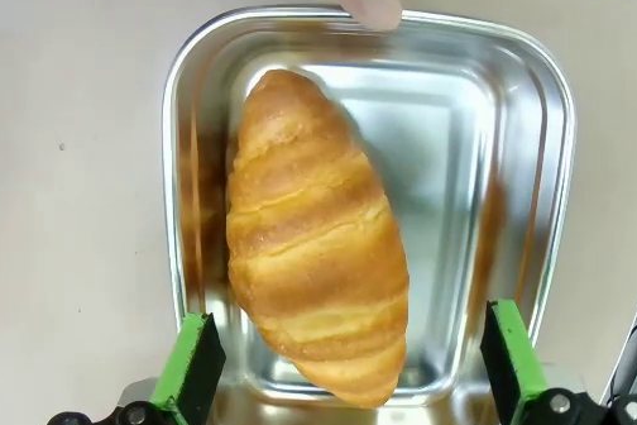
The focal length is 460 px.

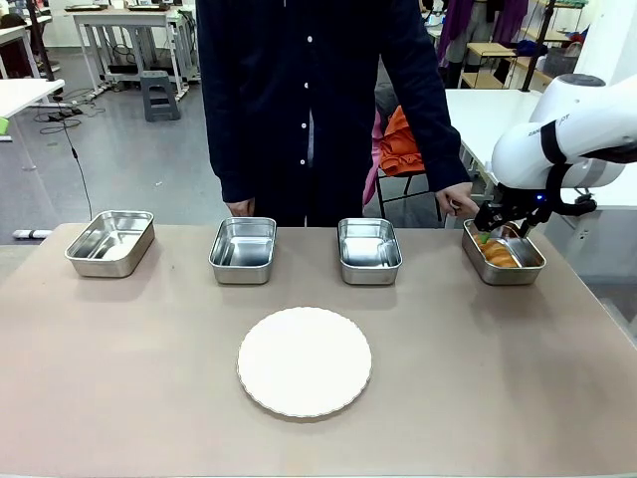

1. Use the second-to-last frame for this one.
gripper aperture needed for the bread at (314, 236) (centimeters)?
6.4 cm
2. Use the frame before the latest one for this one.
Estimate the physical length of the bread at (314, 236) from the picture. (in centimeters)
11.5 cm
